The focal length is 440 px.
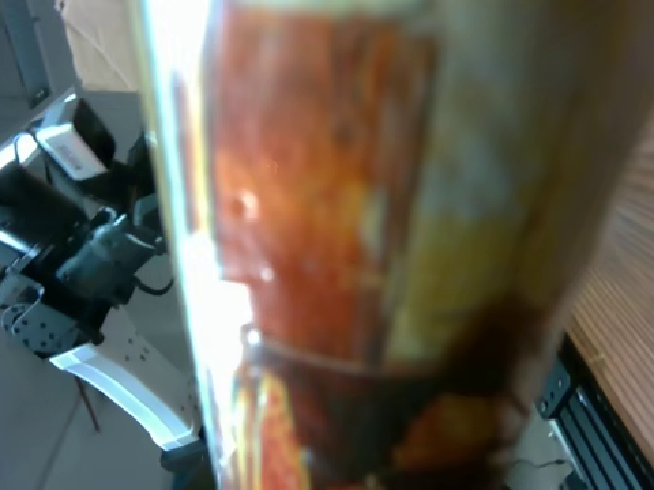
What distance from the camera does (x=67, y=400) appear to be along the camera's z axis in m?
3.616

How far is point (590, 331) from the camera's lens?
0.410 metres

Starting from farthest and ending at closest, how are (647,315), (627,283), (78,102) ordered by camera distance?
(627,283) > (647,315) > (78,102)

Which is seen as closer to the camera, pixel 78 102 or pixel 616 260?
pixel 78 102

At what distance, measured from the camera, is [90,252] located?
0.357 metres

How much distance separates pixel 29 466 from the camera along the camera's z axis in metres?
3.256

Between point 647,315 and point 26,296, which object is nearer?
point 647,315

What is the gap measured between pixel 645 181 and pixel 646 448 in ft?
0.707

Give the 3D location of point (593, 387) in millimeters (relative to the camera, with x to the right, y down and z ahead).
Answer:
(250, 133, 399)

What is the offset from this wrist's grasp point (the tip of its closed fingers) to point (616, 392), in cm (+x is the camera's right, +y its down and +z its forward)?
(25.0, 9.6, 27.8)

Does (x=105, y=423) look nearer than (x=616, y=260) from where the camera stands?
No

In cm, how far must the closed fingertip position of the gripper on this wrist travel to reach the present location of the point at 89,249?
32.5

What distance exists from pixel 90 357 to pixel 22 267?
0.102 meters

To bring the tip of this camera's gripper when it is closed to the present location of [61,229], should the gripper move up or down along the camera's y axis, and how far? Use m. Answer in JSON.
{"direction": "up", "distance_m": 0.047}

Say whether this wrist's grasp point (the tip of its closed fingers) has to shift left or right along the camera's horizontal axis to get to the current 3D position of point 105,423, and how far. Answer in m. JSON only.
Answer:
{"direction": "left", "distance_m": 1.935}

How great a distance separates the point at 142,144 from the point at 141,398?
0.258 metres

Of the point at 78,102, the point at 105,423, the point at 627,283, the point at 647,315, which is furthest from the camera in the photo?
the point at 105,423

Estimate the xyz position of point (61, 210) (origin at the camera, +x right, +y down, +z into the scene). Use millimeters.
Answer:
(-203, -27, 348)

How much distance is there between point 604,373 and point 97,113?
18.39 inches

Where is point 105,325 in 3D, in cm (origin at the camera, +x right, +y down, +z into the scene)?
(-20.2, 7.4, 41.5)

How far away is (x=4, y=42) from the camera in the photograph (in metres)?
2.677

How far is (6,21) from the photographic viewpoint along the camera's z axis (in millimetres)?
2630

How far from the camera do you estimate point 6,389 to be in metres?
3.125

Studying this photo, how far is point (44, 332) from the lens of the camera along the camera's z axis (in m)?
0.385

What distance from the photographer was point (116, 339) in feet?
1.399

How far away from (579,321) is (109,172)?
0.438m

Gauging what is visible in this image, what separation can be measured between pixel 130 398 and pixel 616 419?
0.455 meters
